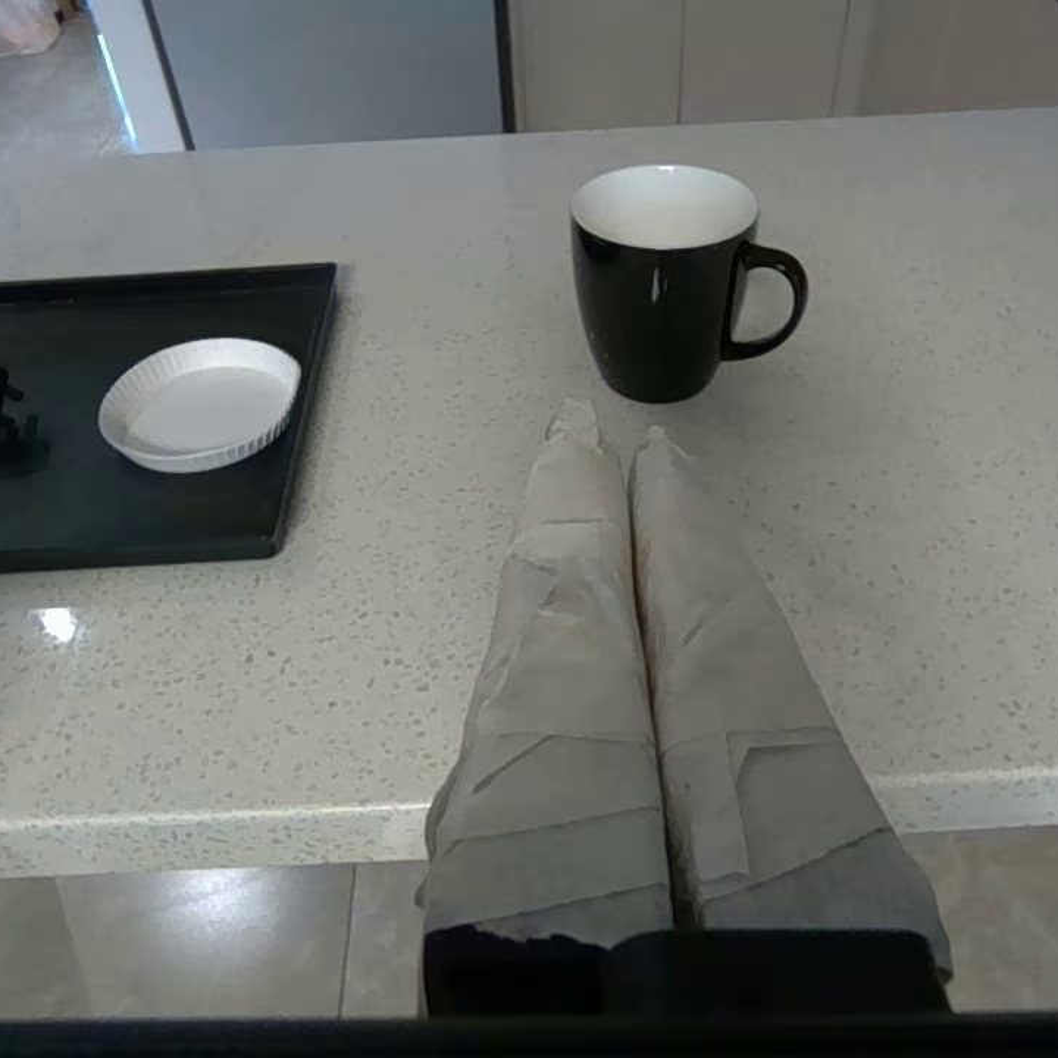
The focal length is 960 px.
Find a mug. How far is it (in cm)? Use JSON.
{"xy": [667, 287], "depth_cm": 42.8}
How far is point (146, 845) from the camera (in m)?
0.34
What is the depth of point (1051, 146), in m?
0.69
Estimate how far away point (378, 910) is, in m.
1.18
